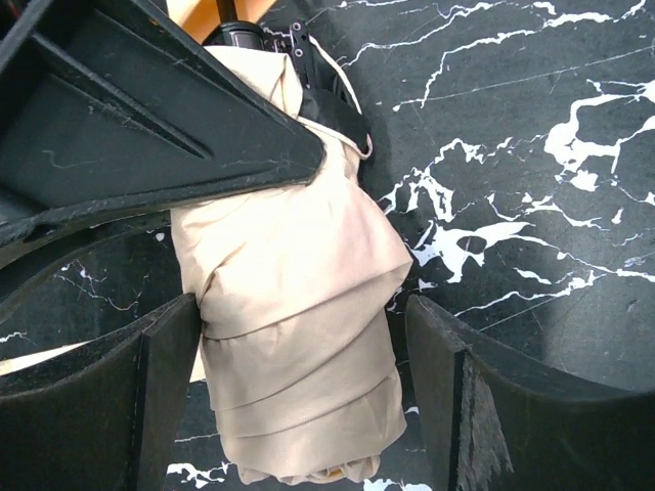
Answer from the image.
dist point (584, 161) to point (579, 56), in mm? Answer in JSON. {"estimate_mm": 35}
What distance separates point (539, 328) from the camera, in mm? Answer in JSON. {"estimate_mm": 153}
Find the distance between point (635, 274) and the camera. (Unit: mm) Answer in JSON. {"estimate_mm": 143}
Am I right that point (2, 106) is closer to the camera than point (584, 161), or not? Answer in JSON. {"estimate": true}
When you look at this photo, can you tell me which of the two, point (579, 56) or point (158, 92), is positioned farther away from the camera that took it? Answer in JSON. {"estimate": "point (579, 56)"}
